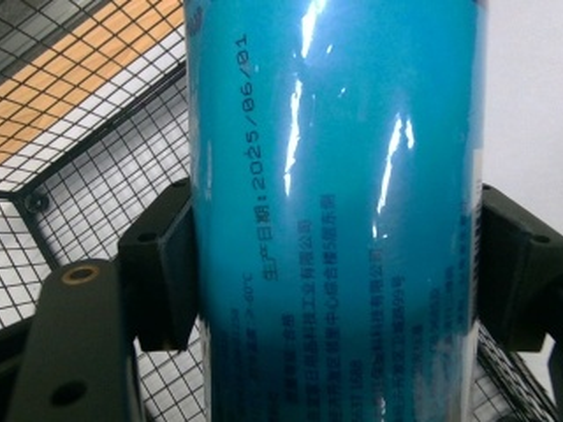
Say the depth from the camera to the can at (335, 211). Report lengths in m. 0.063m
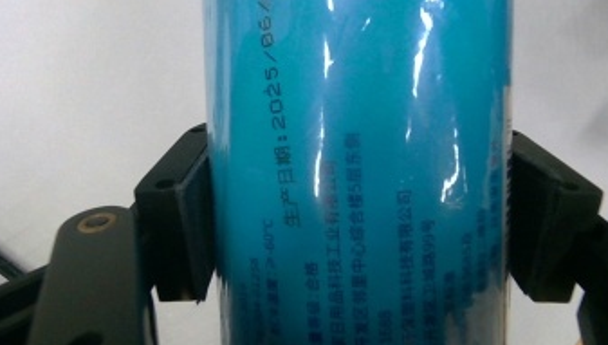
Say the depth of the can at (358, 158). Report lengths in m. 0.062m
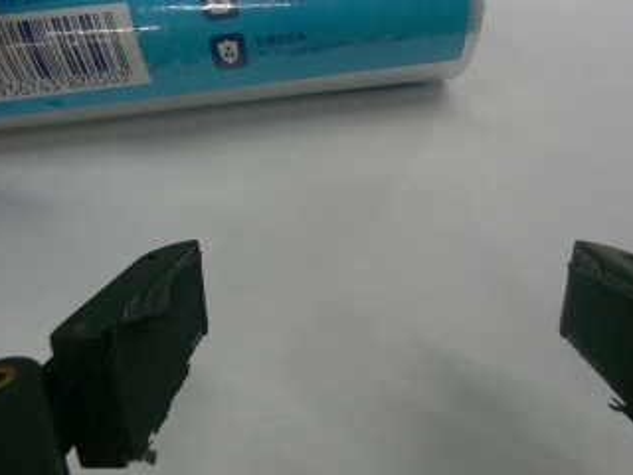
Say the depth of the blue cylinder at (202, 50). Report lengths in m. 0.150m
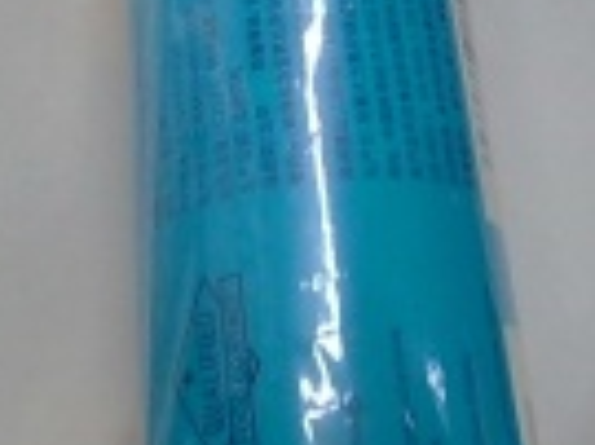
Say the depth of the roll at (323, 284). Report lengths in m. 0.127m
